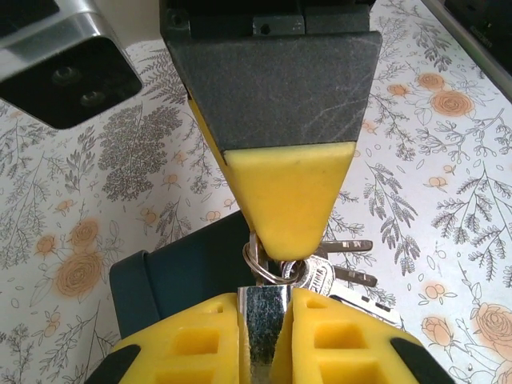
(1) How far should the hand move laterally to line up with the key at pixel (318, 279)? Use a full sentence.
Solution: Measured left/right from the fingertips, the key at pixel (318, 279) sits 1.9 cm right.
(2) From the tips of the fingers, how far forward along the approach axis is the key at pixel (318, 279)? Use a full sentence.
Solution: The gripper's remaining advance to be level with the key at pixel (318, 279) is 1.5 cm.
